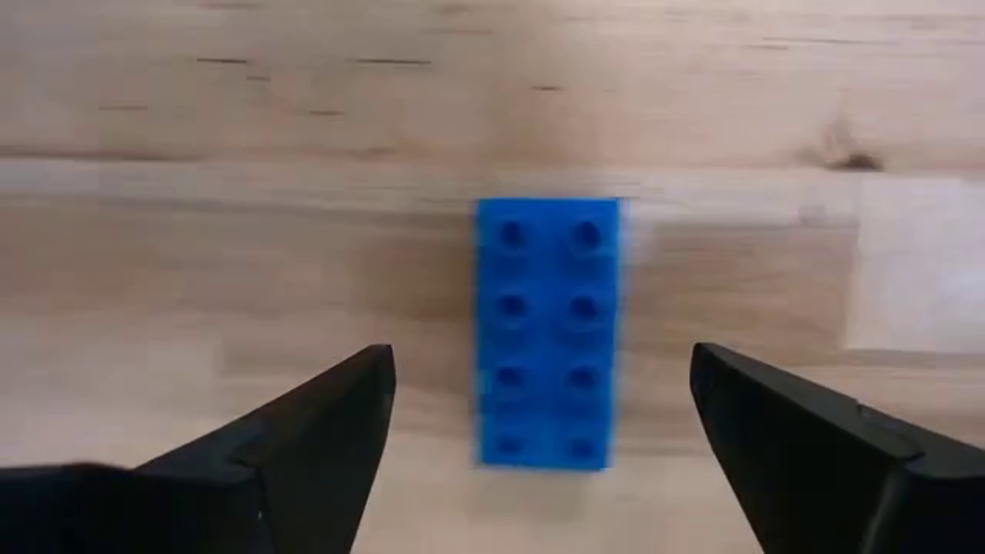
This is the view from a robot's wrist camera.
Input: gap between jaw tips and the blue two-by-four brick at <550, 353>?
Output: About 0.7 cm from the blue two-by-four brick at <550, 353>.
